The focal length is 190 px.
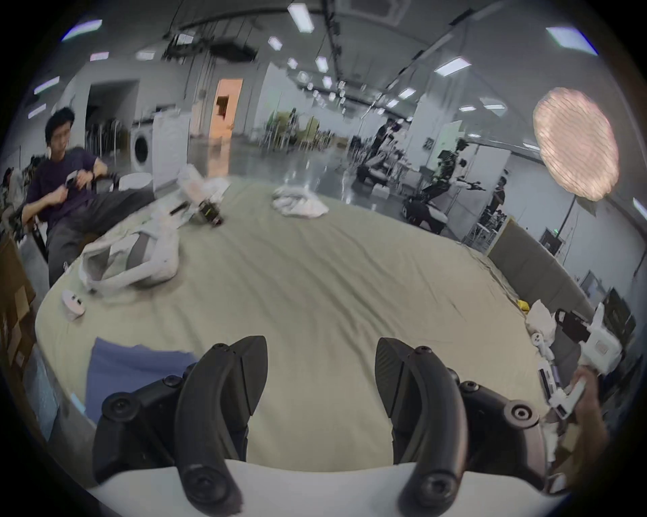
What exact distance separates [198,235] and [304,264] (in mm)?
319

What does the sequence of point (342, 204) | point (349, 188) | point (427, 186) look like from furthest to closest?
point (349, 188) > point (427, 186) > point (342, 204)

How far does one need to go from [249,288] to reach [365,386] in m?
0.29

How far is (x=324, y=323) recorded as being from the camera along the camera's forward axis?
36.2 centimetres

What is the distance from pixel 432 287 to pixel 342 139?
6.53 m

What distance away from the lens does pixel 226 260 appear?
16.67 inches

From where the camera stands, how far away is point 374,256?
0.62m

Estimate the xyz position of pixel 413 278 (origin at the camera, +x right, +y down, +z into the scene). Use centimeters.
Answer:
(29.5, 6.2, 58.1)

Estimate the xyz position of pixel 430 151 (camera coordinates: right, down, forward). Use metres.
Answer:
(3.087, -3.140, 4.437)

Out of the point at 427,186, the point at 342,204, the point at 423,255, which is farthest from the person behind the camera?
the point at 427,186

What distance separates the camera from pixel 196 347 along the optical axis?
0.25 meters

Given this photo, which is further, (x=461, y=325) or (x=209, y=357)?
(x=461, y=325)

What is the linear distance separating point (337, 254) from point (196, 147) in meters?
5.47

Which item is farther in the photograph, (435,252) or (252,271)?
(435,252)

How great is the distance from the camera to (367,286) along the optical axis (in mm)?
487

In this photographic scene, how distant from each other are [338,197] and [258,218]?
2269 millimetres

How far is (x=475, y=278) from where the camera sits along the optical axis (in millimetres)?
739

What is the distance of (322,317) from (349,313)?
63 millimetres

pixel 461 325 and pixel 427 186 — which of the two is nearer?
pixel 461 325

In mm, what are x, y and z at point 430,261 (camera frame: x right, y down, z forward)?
(448, 9, 724)

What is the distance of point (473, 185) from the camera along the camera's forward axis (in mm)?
2023

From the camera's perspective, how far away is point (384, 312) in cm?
42.7

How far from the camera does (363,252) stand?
62.0cm
